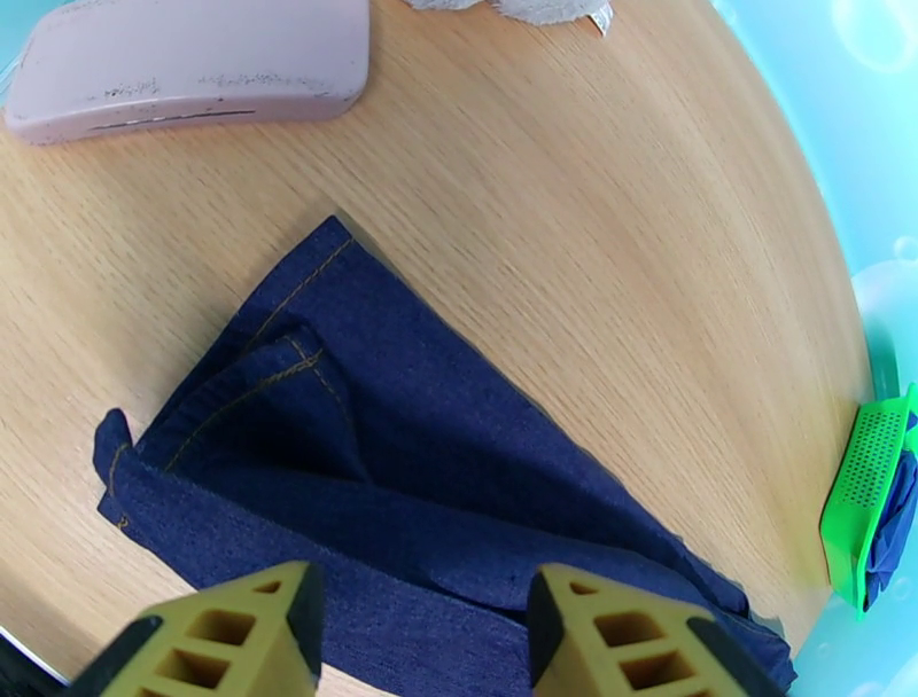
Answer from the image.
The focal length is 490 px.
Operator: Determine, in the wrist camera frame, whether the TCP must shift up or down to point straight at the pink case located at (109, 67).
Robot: up
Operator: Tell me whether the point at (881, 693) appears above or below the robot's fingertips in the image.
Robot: below
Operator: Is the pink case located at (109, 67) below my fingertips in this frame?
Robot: no
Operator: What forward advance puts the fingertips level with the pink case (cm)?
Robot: 10.5 centimeters
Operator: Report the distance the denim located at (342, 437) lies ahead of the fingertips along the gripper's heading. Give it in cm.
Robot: 9.7 centimeters
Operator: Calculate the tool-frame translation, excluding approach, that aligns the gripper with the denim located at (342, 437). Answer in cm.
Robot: left 3.8 centimeters, down 3.4 centimeters
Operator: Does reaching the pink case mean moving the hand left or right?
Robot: left
